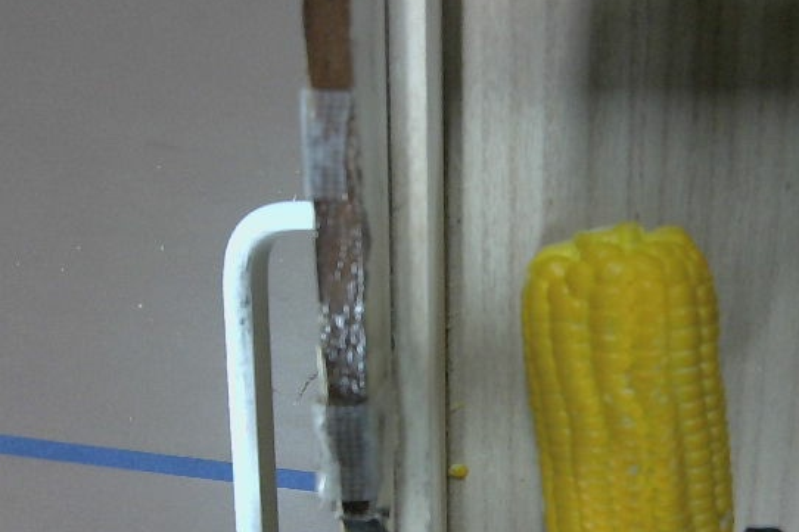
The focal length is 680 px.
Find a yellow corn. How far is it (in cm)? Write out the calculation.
Location: (621, 305)
Endpoints: (540, 450), (725, 433)
Apparent size = √((725 − 540)² + (450 − 433)²) = 186 px
Physical size ≈ 4.8 cm
Distance from the camera = focal length × physical size ÷ apparent size = 680 × 4.8 ÷ 186 = 17.5 cm
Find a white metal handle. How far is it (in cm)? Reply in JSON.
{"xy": [270, 221], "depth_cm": 17.0}
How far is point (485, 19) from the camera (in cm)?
19.3
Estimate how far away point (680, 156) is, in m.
0.202
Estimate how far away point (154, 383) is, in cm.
33.3
